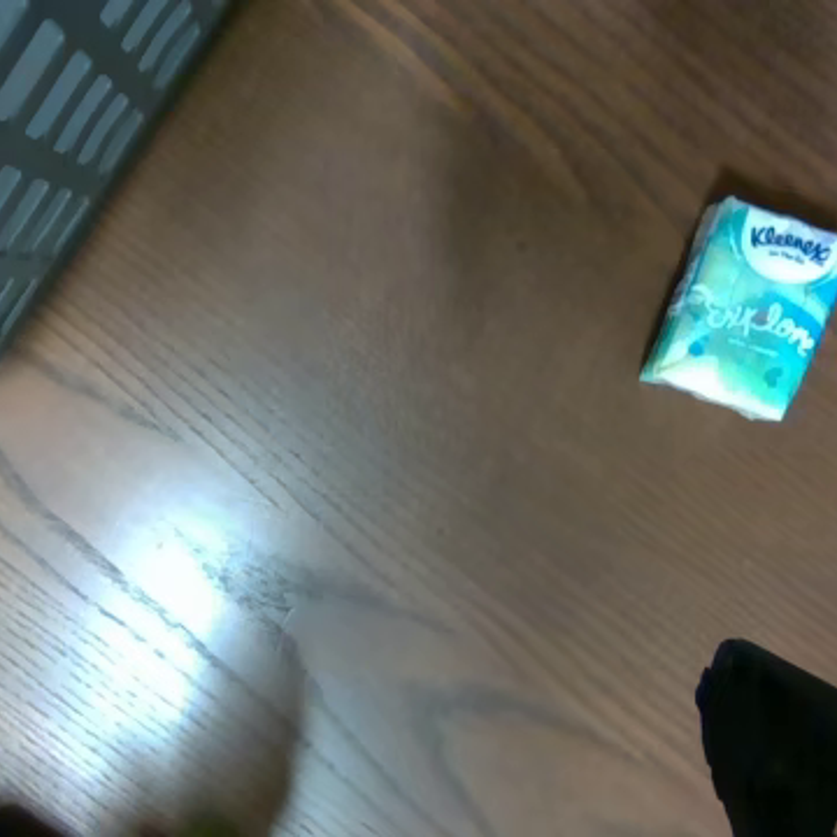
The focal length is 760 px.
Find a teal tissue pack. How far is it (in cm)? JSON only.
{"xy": [770, 263], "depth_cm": 28.0}
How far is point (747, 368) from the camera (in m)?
0.283
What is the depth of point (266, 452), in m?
0.331
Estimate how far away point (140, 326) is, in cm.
32.9
